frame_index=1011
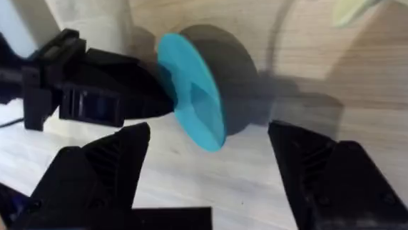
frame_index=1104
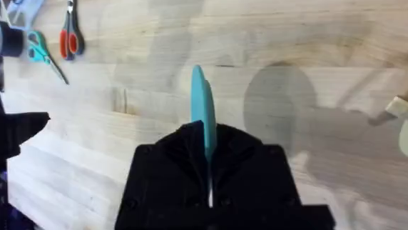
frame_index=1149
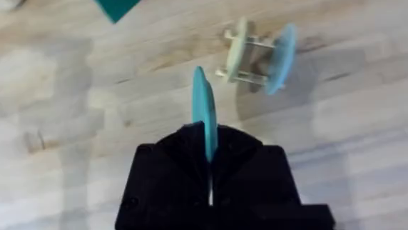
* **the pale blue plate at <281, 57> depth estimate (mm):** 402
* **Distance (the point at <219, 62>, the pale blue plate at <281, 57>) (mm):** 128
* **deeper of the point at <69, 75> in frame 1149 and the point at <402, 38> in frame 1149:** point at <69, 75> in frame 1149
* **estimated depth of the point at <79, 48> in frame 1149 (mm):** 535
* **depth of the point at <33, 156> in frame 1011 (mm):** 573
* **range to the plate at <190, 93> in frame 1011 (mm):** 247
